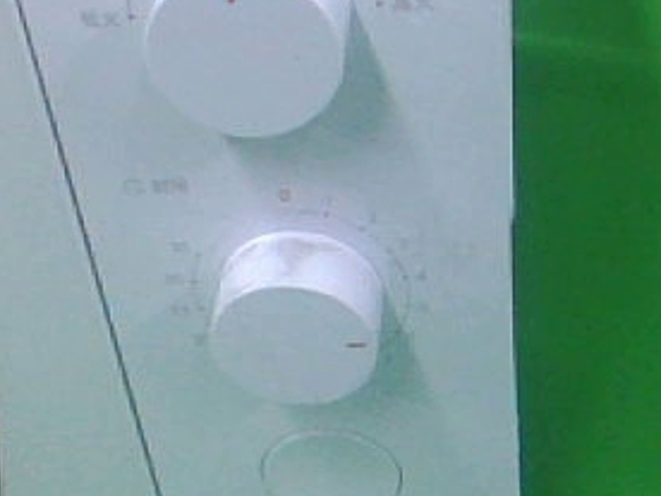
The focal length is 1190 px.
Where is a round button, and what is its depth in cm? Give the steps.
Pixel: (329, 475)
Edge pixels: (262, 480), (403, 480)
Span in pixels = 403 - 262 = 141 px
True span ≈ 3.6 cm
Distance from the camera = focal length × true span / span in pixels = 1190 × 3.6 / 141 = 30.4 cm
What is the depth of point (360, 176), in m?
0.244
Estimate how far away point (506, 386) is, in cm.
28.1
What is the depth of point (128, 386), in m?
0.287
